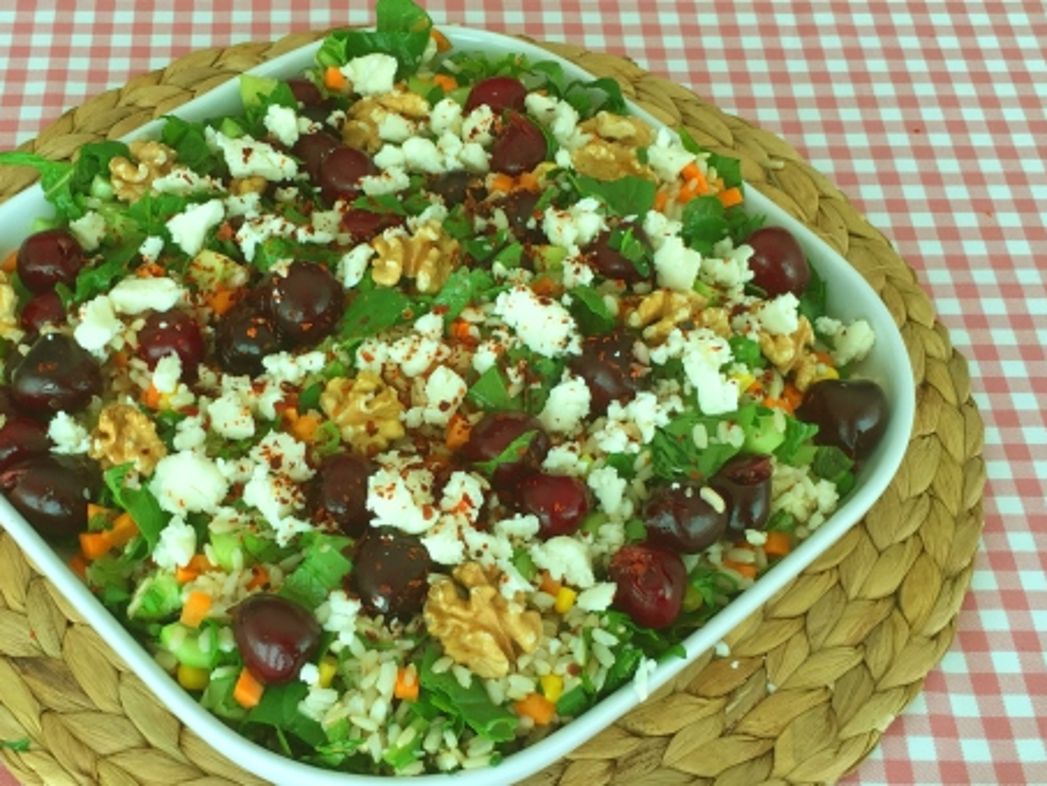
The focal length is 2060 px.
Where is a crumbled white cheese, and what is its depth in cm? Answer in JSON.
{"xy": [539, 322], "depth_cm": 55.6}
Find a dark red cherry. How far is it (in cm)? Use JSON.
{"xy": [276, 636], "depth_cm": 48.9}
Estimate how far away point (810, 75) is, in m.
0.735
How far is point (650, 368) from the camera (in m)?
0.561
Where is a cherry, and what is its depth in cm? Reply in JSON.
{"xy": [52, 491], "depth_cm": 52.1}
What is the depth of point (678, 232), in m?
0.595
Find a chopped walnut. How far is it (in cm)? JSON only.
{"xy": [481, 620], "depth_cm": 49.7}
